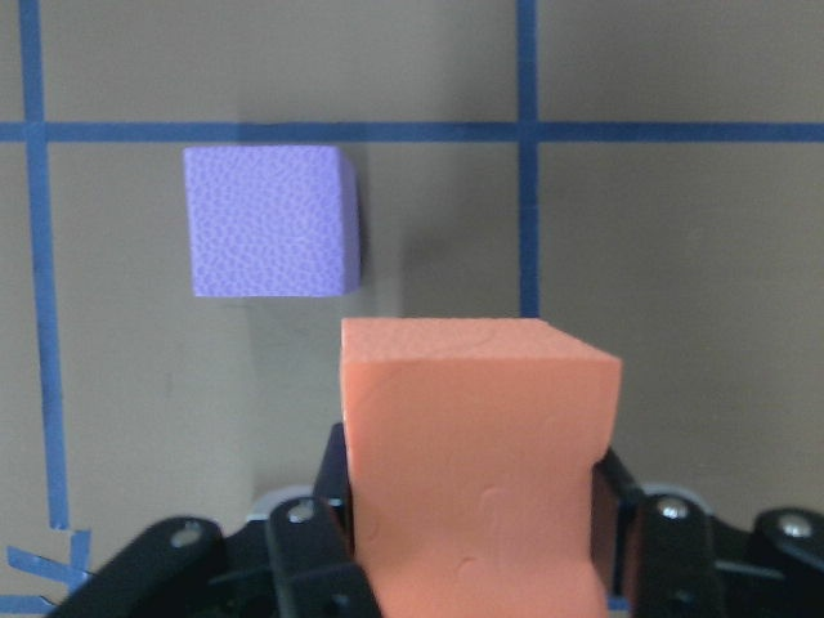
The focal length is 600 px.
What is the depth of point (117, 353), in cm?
30.1
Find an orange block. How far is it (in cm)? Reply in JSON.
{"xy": [479, 421], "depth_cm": 12.6}
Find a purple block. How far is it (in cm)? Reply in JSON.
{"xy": [273, 209], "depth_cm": 23.4}
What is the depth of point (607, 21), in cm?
29.4
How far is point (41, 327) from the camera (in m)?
0.30
